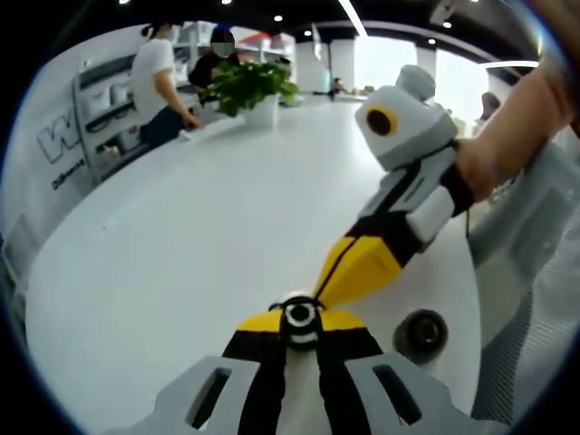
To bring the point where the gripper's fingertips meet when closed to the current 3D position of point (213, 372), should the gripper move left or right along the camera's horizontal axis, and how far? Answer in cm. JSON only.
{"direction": "left", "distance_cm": 3.2}

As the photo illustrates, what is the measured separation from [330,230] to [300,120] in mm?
718

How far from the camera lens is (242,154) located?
441 mm

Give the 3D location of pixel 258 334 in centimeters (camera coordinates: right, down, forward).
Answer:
(-1.7, 5.0, 7.5)

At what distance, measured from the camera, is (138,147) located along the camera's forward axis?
1333 mm

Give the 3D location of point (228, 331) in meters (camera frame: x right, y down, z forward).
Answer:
(-0.054, 0.087, 0.129)

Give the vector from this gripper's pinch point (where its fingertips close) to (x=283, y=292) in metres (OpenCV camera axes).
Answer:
(-0.015, 0.001, 0.041)

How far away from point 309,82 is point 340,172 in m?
4.732

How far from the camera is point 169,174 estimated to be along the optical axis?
0.410 metres

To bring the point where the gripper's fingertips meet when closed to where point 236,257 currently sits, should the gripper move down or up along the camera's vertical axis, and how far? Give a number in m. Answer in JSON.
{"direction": "up", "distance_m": 0.022}

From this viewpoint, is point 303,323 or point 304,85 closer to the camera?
point 303,323

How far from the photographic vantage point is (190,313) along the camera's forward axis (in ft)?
0.457

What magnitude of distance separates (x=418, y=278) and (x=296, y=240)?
0.131m

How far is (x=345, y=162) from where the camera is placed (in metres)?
0.355

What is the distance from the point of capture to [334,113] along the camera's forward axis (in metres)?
0.897

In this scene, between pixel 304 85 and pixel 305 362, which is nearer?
pixel 305 362

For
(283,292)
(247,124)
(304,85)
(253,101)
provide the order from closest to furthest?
(283,292) → (253,101) → (247,124) → (304,85)

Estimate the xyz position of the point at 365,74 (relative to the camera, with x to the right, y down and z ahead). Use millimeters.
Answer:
(1701, -3629, 3484)

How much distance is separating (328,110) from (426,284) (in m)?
1.172

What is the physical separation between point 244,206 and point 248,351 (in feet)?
0.720

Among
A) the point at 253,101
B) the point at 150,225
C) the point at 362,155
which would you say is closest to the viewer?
the point at 150,225

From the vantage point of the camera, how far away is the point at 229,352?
0.198 feet

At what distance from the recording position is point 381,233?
99 mm

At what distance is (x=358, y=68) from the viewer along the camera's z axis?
11.322 feet

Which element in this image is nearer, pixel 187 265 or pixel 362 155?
pixel 187 265

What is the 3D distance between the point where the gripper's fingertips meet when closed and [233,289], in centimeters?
7.5

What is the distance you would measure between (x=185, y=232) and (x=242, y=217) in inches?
3.23
